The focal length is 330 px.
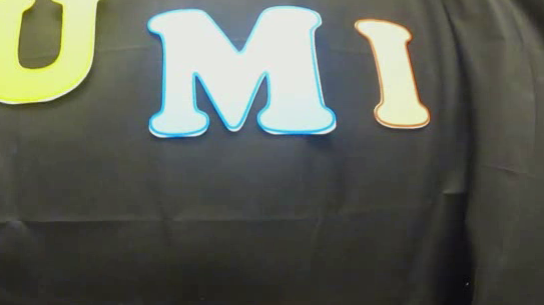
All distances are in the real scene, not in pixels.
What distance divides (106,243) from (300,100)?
0.484m

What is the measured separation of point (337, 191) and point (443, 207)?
319mm

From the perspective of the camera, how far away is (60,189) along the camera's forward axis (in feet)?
1.693

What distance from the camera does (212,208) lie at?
1.915ft

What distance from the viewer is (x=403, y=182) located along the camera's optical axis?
0.690 m

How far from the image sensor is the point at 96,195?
0.535 meters

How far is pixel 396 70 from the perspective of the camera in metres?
0.695

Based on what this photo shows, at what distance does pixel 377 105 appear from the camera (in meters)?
0.675

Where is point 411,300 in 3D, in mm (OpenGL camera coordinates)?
(397, -409, -725)

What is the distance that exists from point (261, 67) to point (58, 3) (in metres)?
0.455

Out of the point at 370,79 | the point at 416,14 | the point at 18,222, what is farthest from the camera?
the point at 416,14

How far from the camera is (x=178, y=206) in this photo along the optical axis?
57.0cm

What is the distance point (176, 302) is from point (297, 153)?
0.412 meters

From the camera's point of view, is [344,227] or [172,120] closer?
[172,120]

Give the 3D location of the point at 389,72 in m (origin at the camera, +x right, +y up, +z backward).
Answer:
(0.273, 0.207, -0.688)

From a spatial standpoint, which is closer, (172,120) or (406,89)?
(172,120)

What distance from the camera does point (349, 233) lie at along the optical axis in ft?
2.142

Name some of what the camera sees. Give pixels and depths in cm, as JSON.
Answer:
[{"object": "black cloth wall", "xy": [166, 241], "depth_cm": 56.4}]
